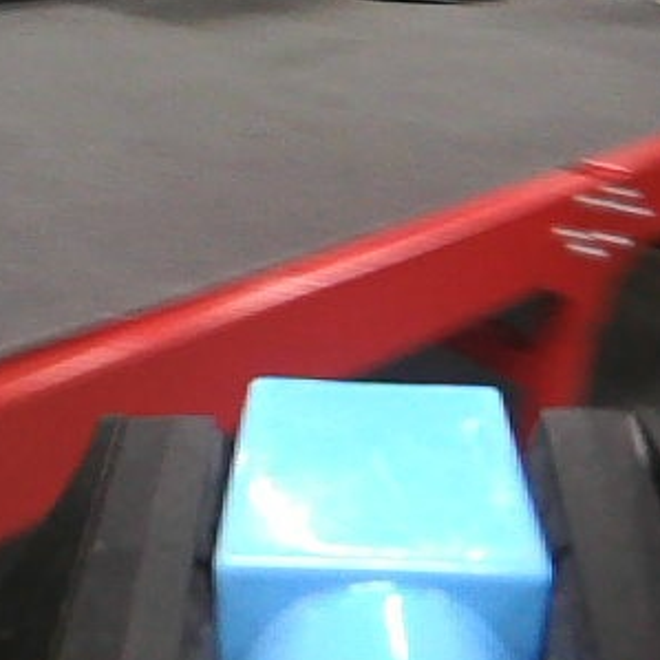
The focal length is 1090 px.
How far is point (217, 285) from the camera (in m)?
0.784
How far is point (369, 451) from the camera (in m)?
0.110
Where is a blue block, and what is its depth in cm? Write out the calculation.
Location: (378, 508)
Edge pixels: (215, 570), (550, 570)
Span in pixels = 550 - 215 = 335 px
Real span ≈ 2.9 cm
Distance from the camera = focal length * real span / span in pixels = 1090 * 2.9 / 335 = 9.4 cm
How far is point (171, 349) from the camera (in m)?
0.727
